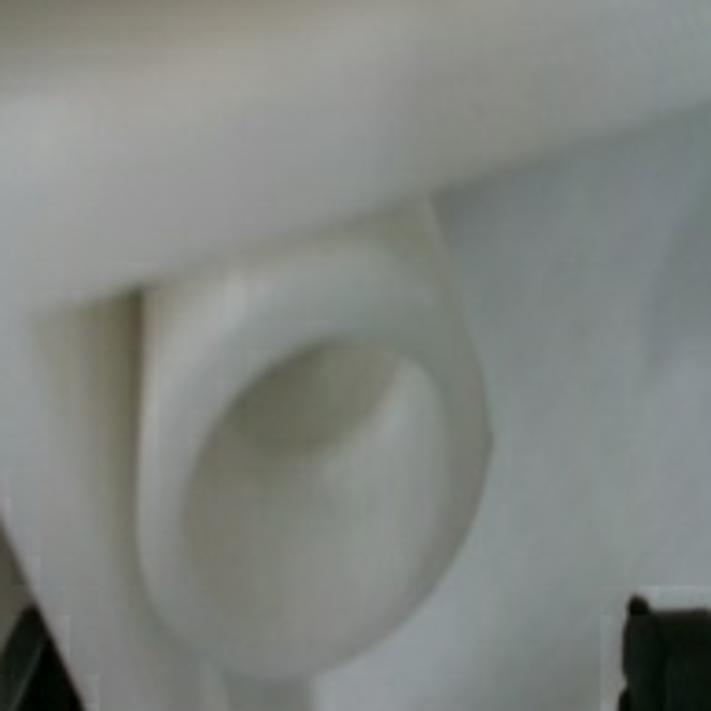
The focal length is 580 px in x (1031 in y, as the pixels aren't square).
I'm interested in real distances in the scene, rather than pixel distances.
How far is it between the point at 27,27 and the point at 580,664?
13.9 centimetres

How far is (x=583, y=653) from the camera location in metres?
0.140

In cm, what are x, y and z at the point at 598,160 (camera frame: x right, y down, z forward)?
(3.3, -1.5, 8.0)

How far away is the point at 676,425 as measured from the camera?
0.110 meters

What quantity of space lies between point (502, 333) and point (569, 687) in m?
0.080

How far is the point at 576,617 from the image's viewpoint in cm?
13.2

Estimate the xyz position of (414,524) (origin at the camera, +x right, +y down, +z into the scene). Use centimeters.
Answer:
(0.7, 1.1, 6.6)

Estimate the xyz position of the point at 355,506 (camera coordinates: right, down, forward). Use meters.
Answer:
(0.000, 0.010, 0.069)

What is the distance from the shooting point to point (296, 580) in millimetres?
66

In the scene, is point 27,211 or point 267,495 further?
point 267,495

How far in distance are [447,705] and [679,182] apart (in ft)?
0.267

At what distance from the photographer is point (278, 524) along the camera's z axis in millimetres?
67

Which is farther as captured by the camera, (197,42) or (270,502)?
(270,502)

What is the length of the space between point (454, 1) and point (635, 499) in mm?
96

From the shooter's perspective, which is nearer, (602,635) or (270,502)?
(270,502)

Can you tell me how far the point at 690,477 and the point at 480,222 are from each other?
0.223 ft

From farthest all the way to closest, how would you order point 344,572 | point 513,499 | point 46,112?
point 513,499 > point 344,572 > point 46,112

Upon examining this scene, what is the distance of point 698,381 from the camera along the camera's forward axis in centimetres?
10.6

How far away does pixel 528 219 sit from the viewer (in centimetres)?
8.1

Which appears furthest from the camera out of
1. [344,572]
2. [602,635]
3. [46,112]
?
[602,635]

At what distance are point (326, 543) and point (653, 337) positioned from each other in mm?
62

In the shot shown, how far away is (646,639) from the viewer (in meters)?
0.081

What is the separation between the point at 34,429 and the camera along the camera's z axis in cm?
4.6
